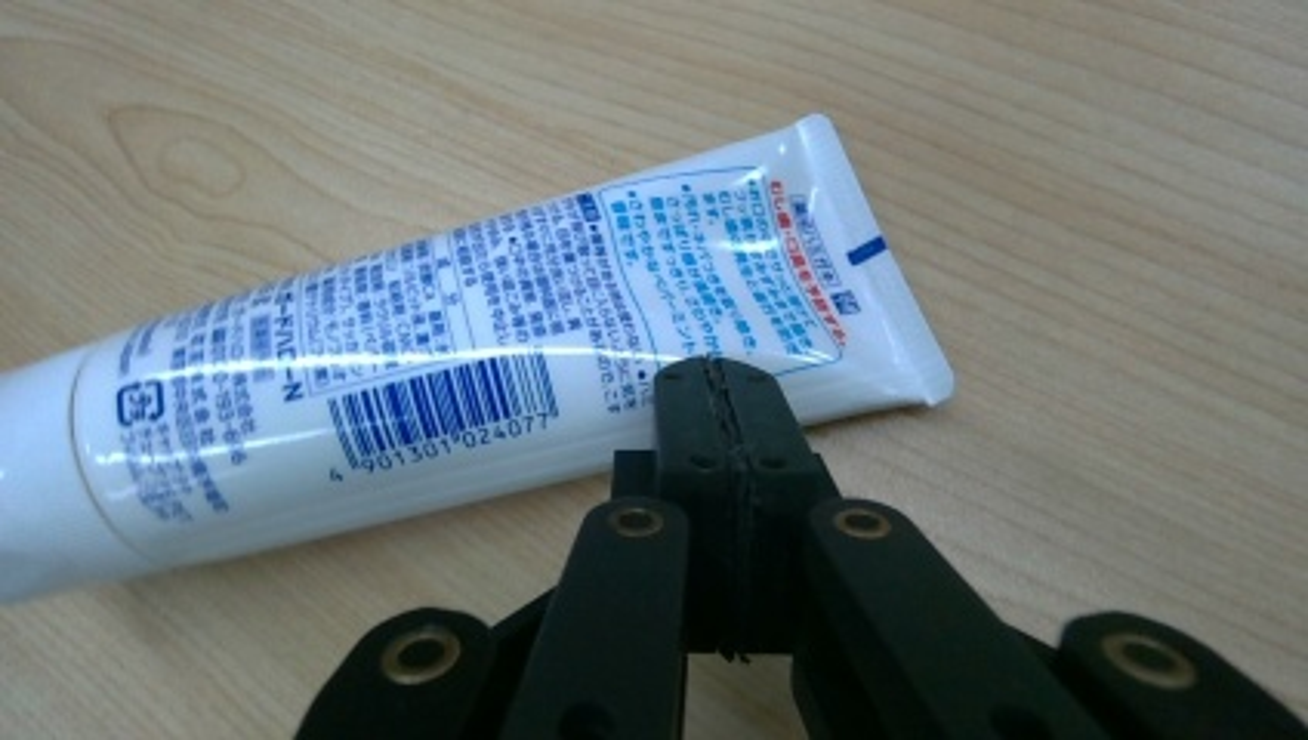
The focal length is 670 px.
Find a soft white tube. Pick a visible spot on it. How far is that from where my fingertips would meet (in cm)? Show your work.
Where the fingertips would meet: at (705, 408), depth: about 11.2 cm
Soft white tube: at (421, 377), depth: about 11.1 cm
Ahead = object depth - fingertip depth = 11.1 - 11.2 = -0.1 cm
Right of the fingertips: about -4.7 cm
Down from the fingertips: about -0.5 cm
Straight-line distance = sqrt(ahead^2 + right^2 + down^2) = sqrt((-0.1)^2 + (-4.7)^2 + (-0.5)^2) = 4.7 cm
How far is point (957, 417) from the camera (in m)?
0.119
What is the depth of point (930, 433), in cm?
11.8
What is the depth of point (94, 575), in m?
0.111
